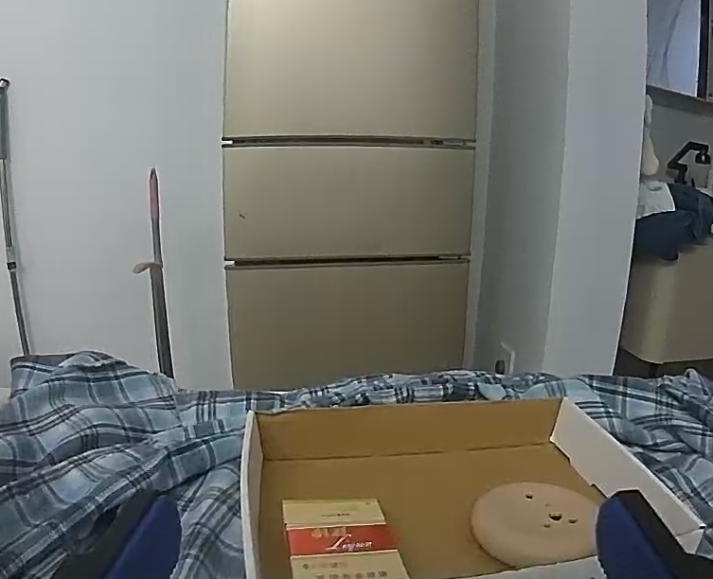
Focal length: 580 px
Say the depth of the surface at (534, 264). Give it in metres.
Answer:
1.479 metres.
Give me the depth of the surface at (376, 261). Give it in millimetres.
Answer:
1220 millimetres.
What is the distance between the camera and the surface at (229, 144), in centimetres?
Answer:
111.4 centimetres.
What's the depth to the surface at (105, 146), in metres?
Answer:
1.524 metres.
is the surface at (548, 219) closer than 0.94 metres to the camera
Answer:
Nope.
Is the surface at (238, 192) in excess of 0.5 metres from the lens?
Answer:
Yep.
